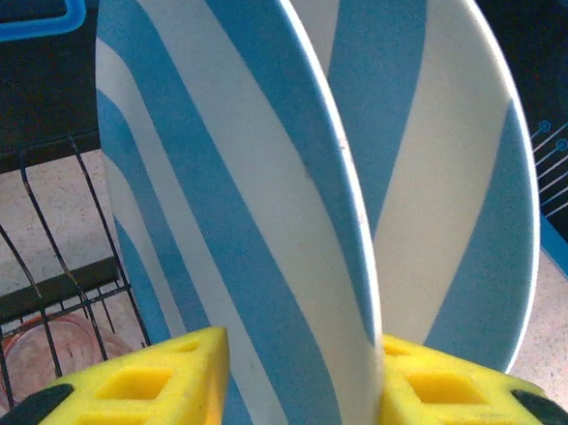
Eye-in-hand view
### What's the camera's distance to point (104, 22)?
6.1 inches.

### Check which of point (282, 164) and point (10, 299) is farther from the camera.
Point (10, 299) is further.

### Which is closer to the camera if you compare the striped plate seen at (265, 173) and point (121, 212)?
The striped plate seen at (265, 173), by the look of it.

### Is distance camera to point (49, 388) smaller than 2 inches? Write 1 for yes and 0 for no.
0

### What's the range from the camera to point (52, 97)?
Approximately 17.4 inches.

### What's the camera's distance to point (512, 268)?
It's about 3.2 inches away.

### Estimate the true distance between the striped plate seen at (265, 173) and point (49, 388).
Around 2.2 inches.

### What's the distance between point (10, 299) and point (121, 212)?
Best guess: 8.7 inches.

